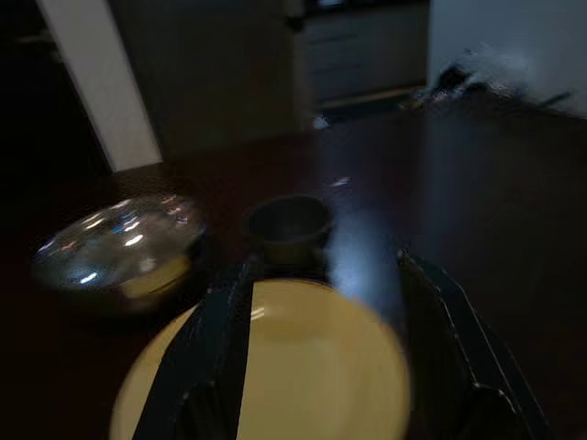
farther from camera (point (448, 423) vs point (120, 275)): Point (120, 275)
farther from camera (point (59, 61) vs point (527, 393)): Point (59, 61)
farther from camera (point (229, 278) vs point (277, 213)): Point (277, 213)
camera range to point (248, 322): 9.5 centimetres
